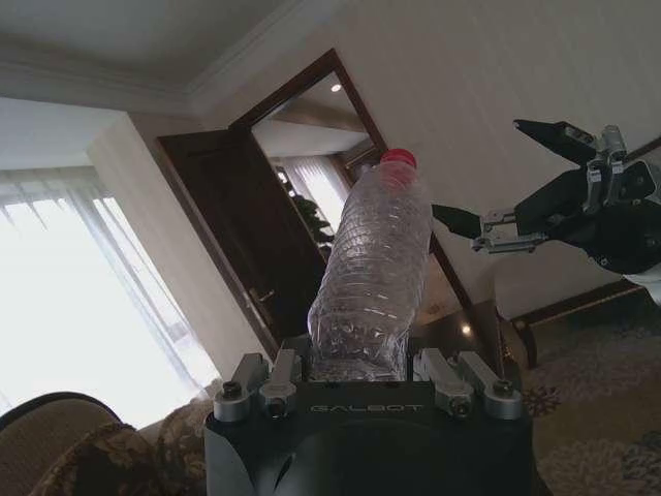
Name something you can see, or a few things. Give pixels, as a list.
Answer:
- bottle (374, 271)

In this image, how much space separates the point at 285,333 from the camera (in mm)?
2415

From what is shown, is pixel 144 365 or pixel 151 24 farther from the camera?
pixel 144 365

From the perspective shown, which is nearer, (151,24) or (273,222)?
(151,24)

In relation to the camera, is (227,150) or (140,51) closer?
(140,51)

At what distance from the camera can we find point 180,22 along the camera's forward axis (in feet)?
7.18

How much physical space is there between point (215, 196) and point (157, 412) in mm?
1452

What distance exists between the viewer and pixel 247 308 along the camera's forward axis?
7.775 feet

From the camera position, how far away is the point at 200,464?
142.7 cm

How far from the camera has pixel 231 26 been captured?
2.46m

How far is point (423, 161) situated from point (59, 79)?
2.00 metres

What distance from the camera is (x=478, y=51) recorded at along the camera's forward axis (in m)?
2.28

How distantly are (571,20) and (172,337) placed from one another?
10.470ft

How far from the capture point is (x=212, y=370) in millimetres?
3074

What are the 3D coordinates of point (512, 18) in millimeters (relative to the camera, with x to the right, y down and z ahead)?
(981, -1276, 2184)

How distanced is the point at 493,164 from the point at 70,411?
2450 millimetres

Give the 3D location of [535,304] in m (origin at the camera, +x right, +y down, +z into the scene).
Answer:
(1.192, 0.300, 2.369)

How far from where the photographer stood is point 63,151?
2.38m
